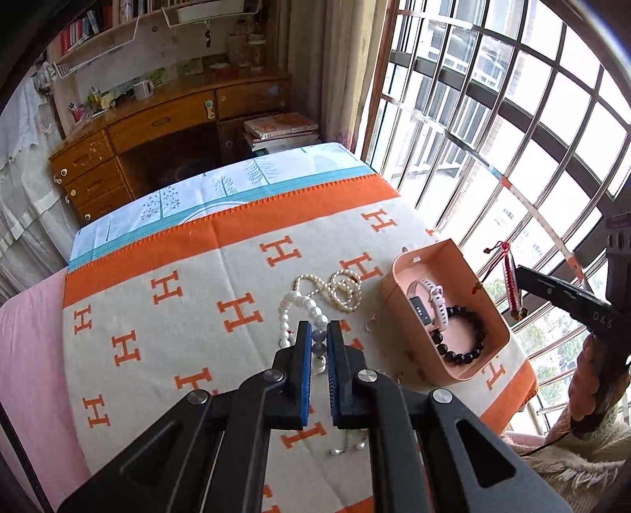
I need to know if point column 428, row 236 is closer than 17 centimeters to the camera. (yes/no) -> no
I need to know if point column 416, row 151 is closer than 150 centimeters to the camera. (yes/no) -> yes
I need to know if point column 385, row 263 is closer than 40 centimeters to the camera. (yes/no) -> yes
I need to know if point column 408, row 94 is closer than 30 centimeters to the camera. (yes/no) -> no
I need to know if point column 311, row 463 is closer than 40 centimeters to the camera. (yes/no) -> yes
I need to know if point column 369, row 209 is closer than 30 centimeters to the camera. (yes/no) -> no
